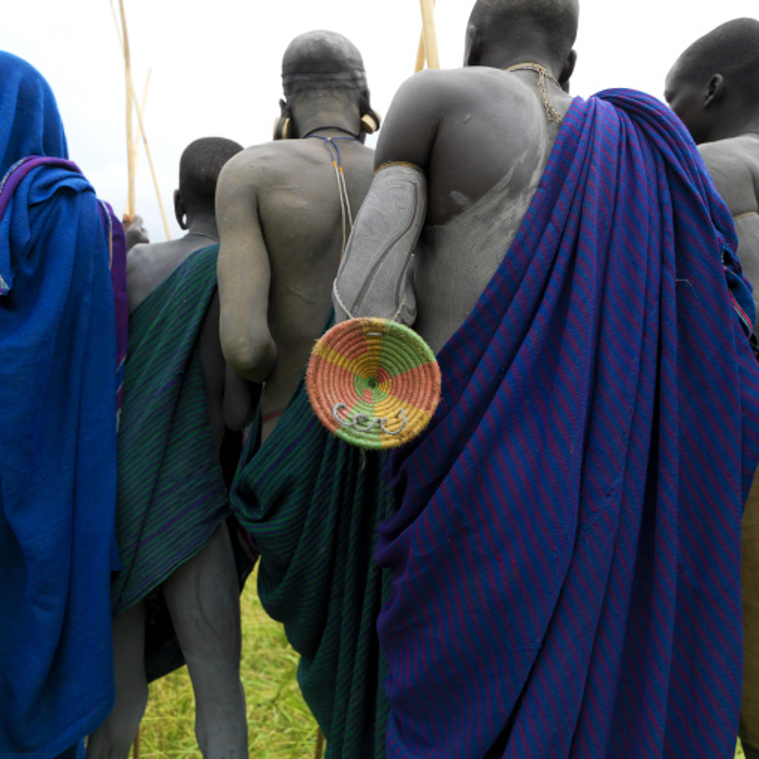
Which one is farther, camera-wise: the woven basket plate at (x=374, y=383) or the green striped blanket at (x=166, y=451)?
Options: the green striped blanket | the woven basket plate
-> the green striped blanket
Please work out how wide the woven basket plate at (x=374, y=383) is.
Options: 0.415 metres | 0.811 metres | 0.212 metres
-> 0.212 metres
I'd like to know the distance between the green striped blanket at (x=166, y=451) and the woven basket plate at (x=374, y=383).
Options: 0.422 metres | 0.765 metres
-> 0.765 metres
